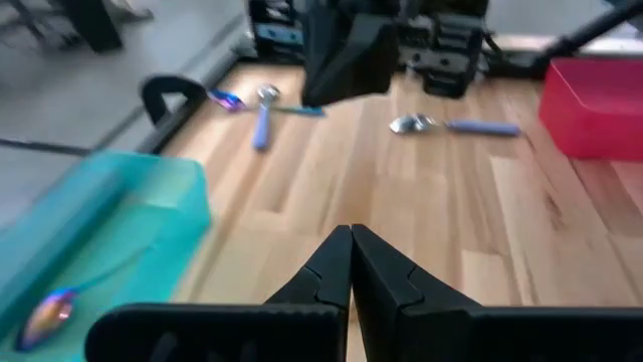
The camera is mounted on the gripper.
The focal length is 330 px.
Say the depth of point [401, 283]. about 6.6 centimeters
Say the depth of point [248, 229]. about 33.0 centimeters
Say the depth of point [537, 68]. about 50.5 centimeters
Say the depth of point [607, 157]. about 37.1 centimeters
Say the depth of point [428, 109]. about 47.2 centimeters
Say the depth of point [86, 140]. about 204.2 centimeters
